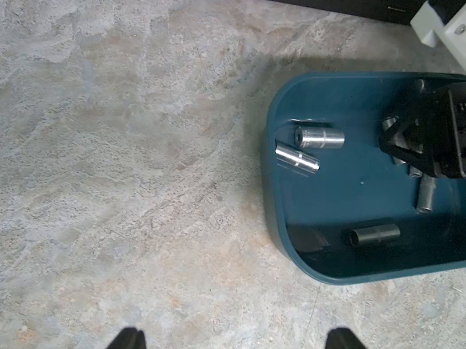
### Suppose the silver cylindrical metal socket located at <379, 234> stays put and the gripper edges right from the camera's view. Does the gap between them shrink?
Yes.

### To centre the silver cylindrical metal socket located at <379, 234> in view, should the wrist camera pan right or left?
Right.

